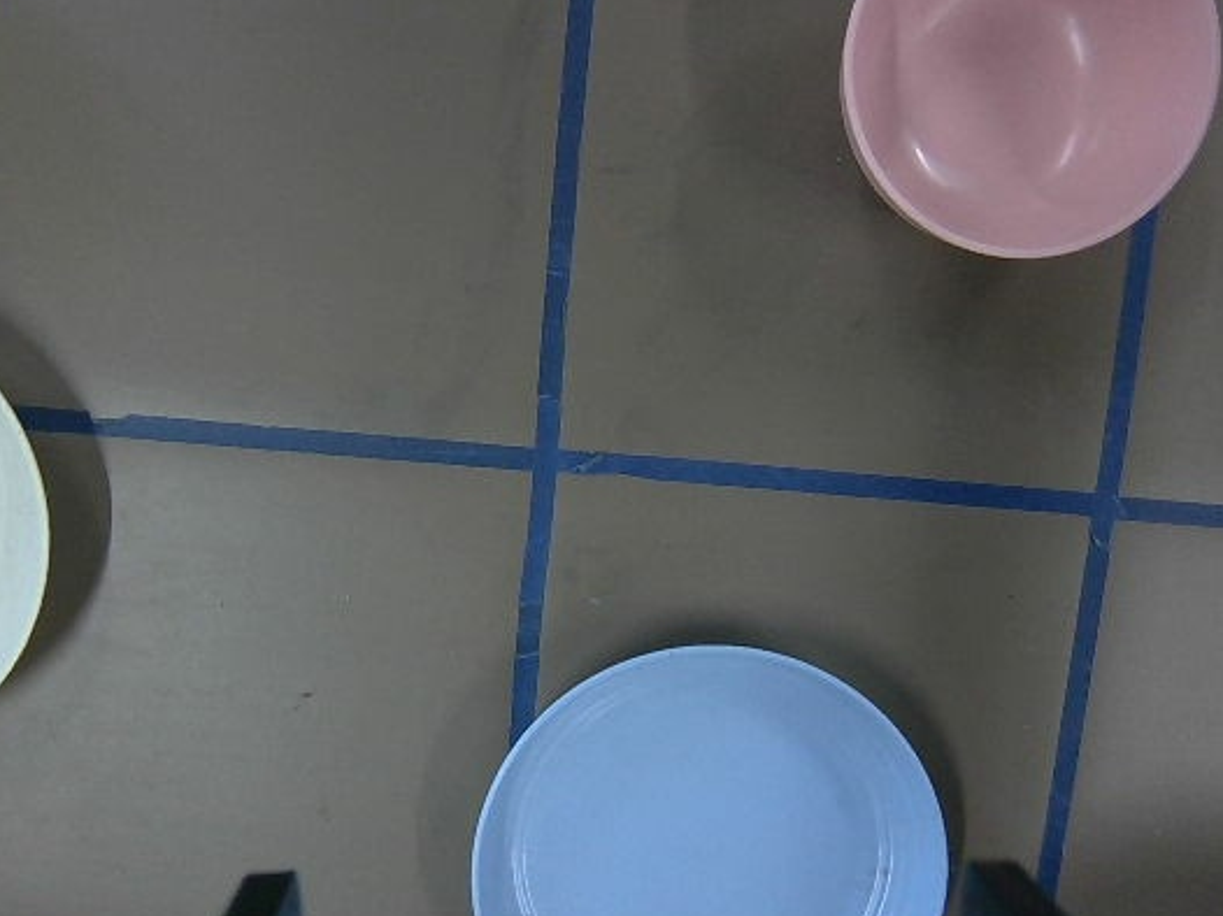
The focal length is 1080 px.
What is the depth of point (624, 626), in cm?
46.6
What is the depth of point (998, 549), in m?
0.462
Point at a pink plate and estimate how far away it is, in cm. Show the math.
Location: (1028, 84)
Endpoints: (842, 101), (1214, 101)
Apparent size = 1214 - 842 = 372 px
Physical size ≈ 13.6 cm
Distance = focal length · physical size / apparent size = 1080 · 13.6 / 372 = 39.5 cm
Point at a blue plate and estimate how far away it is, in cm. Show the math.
Location: (712, 849)
Endpoints: (475, 853), (945, 853)
Apparent size = 945 - 475 = 470 px
Physical size ≈ 19.8 cm
Distance = focal length · physical size / apparent size = 1080 · 19.8 / 470 = 45.5 cm
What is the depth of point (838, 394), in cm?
45.4
